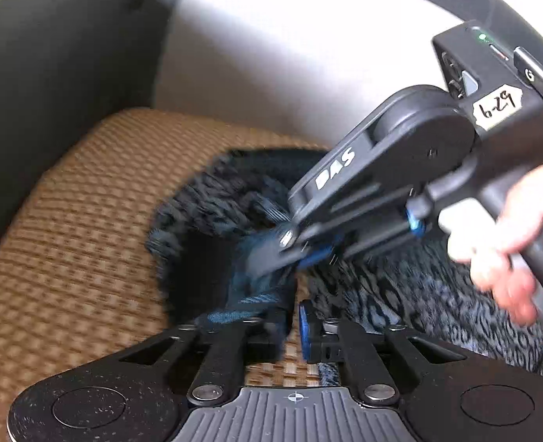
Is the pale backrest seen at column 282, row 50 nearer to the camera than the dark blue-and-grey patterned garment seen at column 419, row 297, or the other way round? Should be the dark blue-and-grey patterned garment.
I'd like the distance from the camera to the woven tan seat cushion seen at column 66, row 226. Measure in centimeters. It's roughly 25.2 centimeters from the lens.
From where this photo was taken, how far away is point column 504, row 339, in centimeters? It's roughly 26.3 centimeters from the lens.
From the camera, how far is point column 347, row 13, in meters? It's roughly 0.378 meters from the lens.
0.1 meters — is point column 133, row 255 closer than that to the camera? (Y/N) N
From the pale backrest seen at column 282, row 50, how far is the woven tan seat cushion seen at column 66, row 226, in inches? Best guess: 15.4 inches.
